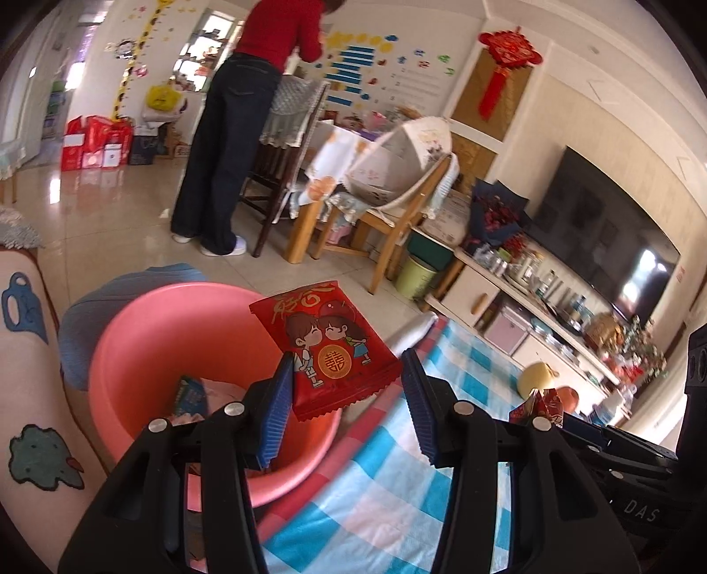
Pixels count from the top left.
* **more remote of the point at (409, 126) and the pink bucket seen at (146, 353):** point at (409, 126)
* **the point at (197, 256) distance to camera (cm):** 116.9
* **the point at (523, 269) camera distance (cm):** 131.5
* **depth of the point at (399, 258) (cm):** 180.2
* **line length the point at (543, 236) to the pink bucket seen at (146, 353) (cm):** 189.1
